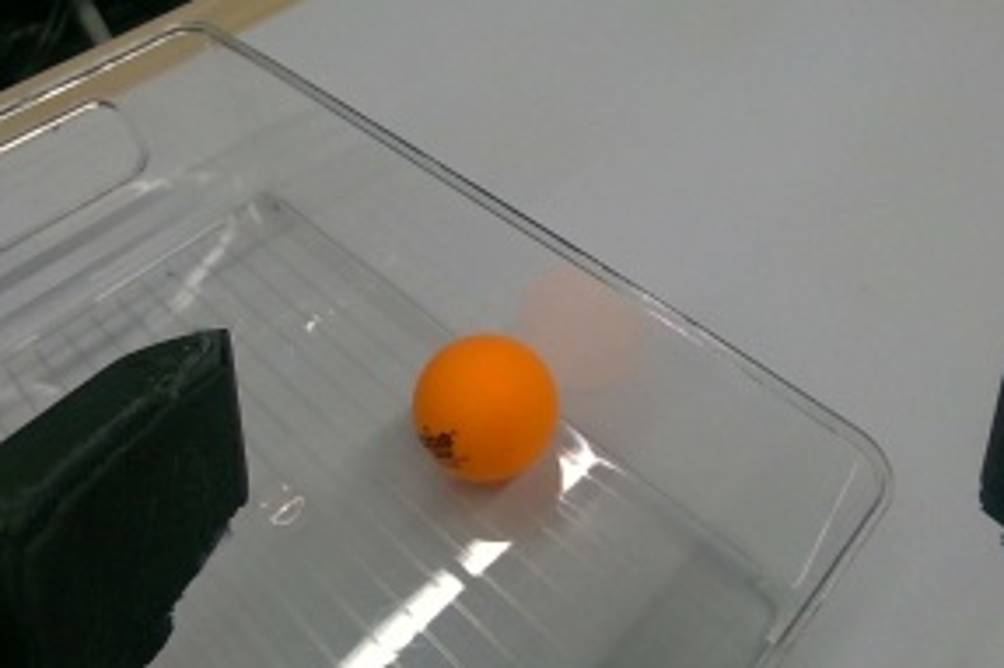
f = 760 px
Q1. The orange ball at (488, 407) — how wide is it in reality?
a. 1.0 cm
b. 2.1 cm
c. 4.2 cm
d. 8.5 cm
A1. c

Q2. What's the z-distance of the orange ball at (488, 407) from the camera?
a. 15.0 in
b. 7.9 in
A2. b

